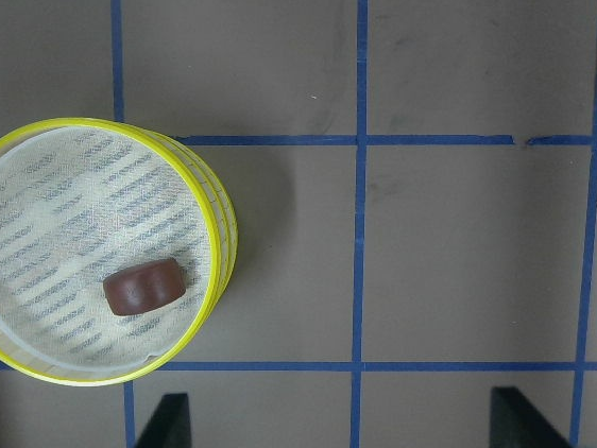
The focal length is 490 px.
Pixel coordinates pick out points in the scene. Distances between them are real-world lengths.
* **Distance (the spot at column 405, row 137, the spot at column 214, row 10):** 23 centimetres
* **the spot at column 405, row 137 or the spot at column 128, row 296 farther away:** The spot at column 405, row 137
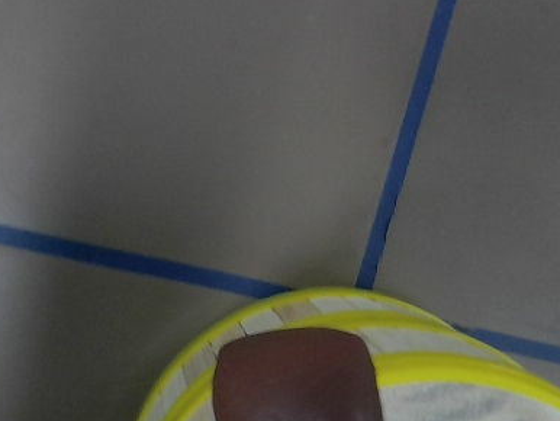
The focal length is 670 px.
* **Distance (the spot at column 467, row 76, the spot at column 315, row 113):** 9 centimetres
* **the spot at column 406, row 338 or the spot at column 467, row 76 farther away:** The spot at column 467, row 76
